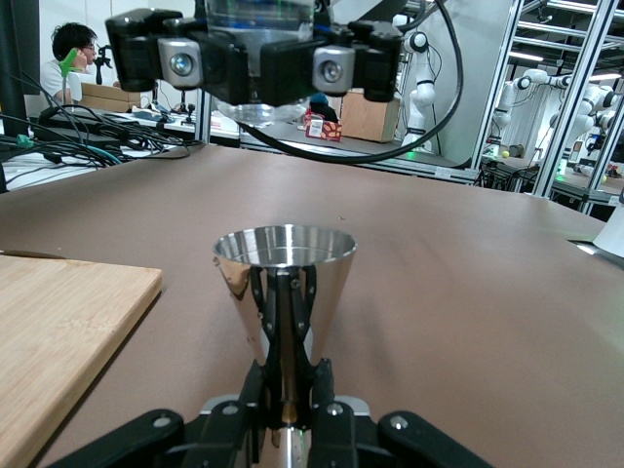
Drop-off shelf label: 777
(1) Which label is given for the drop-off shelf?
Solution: The drop-off shelf's label is 777.
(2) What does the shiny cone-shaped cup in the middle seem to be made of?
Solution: Polished metal
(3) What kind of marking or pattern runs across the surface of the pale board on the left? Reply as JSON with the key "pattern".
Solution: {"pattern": "wood grain"}
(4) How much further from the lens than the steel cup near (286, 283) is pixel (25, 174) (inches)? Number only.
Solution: 20.3
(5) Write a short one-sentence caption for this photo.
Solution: A robotic gripper holds a shiny cone-shaped cup over a brown tabletop in a robotics workspace.
